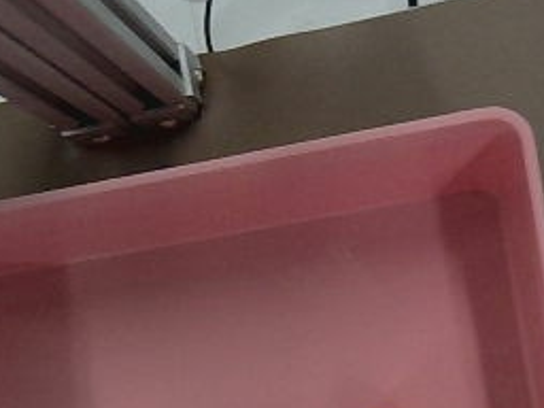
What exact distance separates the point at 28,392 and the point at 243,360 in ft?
0.345

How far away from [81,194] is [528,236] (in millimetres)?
169

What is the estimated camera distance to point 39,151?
493 mm

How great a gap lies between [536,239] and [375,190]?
0.098 m

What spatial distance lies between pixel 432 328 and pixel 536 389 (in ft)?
0.176

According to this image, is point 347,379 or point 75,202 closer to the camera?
point 75,202

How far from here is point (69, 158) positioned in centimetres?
48.9

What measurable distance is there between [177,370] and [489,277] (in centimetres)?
15.1

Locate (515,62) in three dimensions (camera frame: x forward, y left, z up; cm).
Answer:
(45.2, -11.3, 6.6)

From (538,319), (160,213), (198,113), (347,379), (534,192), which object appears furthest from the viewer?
(198,113)

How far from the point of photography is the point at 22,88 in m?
0.411

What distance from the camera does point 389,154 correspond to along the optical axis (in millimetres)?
378

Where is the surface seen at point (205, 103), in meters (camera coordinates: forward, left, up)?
(0.477, 0.031, 0.048)

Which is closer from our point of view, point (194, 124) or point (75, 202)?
point (75, 202)

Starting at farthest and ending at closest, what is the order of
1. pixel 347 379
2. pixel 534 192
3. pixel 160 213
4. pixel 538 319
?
pixel 347 379 → pixel 160 213 → pixel 538 319 → pixel 534 192

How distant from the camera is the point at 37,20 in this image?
1.157ft

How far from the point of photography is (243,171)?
14.78 inches

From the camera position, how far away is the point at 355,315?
448 millimetres

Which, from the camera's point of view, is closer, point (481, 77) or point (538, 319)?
point (538, 319)

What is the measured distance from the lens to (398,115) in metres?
0.459

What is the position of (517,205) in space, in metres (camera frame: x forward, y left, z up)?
(0.386, -0.098, 0.000)

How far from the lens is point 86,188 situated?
379 millimetres

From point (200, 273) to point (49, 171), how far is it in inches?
3.60
